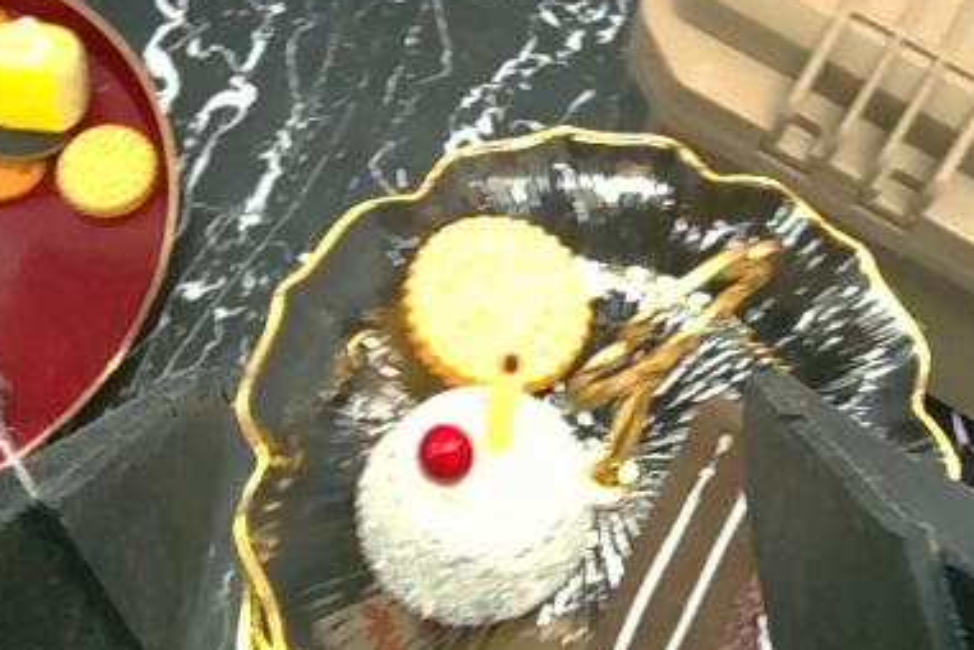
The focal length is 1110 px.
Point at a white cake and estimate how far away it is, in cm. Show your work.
Position in the image: (479, 507)
Endpoints: (380, 582), (574, 427)
Size in the image = √((574 - 380)² + (582 - 427)²) = 248 px
Real size ≈ 5.7 cm
Distance = focal length · real size / size in the image = 1110 · 5.7 / 248 = 25.5 cm
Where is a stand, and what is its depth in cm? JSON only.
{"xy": [819, 331], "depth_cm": 28.0}
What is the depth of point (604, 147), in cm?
30.3
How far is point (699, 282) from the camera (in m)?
0.28
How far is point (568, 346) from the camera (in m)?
0.27
